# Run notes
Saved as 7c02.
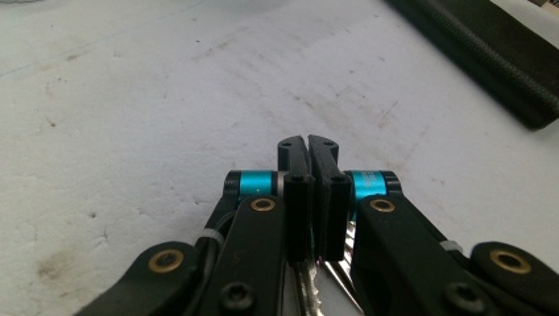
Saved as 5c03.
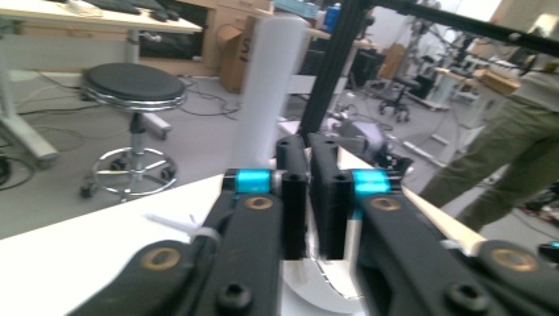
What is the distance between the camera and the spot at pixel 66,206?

105.3 centimetres.

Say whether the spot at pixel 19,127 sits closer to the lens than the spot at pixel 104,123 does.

Yes.

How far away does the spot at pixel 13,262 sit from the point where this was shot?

25.4 centimetres.

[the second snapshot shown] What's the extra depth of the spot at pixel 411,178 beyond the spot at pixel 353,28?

102.3 centimetres.

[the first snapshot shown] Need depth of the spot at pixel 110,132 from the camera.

12.2 centimetres.

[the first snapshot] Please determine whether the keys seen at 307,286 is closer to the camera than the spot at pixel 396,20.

Yes.

